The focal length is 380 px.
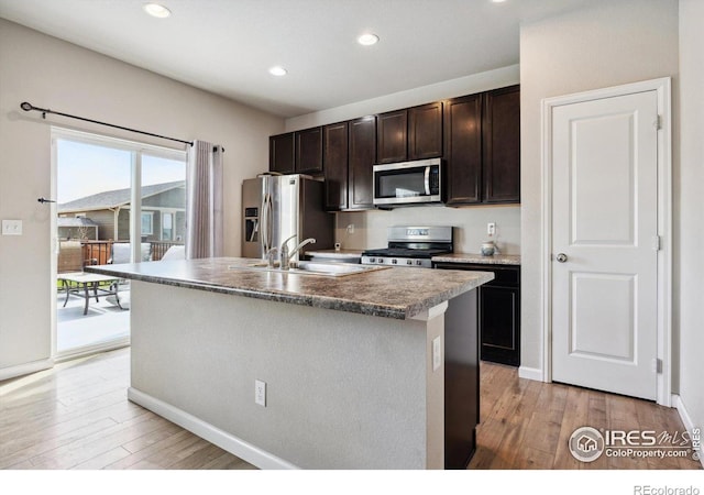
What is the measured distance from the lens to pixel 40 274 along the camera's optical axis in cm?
304

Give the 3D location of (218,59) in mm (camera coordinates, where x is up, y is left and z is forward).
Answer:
(1722, 1227, 3453)

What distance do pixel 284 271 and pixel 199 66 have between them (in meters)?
2.67

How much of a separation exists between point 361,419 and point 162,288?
144 centimetres

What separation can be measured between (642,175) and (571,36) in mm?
1100

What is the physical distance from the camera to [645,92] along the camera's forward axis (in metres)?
2.41

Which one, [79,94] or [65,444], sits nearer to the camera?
[65,444]

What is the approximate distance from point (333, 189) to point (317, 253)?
2.62 feet

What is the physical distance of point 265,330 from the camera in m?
1.71

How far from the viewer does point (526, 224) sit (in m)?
2.84

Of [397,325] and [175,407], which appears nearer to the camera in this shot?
[397,325]

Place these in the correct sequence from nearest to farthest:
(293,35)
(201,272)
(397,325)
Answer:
(397,325) < (201,272) < (293,35)

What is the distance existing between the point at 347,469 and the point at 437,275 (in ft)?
2.99

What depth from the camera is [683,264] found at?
2.23 m

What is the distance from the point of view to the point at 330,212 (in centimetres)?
474

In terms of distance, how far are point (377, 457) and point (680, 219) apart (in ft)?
7.56

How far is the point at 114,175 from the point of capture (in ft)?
11.9

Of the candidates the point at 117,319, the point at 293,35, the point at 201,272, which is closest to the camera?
the point at 201,272

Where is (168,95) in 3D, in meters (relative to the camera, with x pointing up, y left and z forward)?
(1.58, 1.89, 3.89)

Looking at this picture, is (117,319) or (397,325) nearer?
(397,325)

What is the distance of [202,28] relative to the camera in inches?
114

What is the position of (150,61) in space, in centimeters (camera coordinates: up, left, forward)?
(172, 186, 347)

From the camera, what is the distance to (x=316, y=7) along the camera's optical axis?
2652 mm
